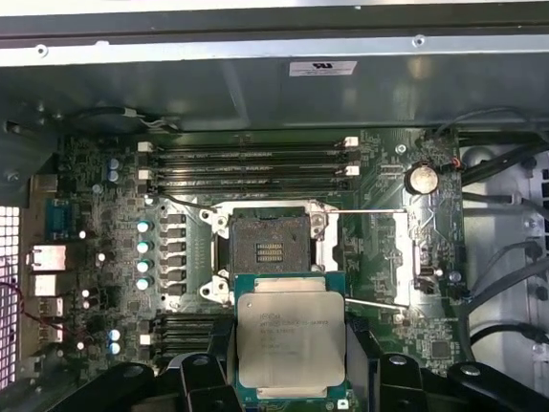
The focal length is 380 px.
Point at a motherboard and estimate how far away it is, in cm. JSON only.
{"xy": [176, 230], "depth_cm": 27.6}
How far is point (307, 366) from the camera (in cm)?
15.2
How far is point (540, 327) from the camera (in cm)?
28.0
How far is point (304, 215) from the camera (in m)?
0.277
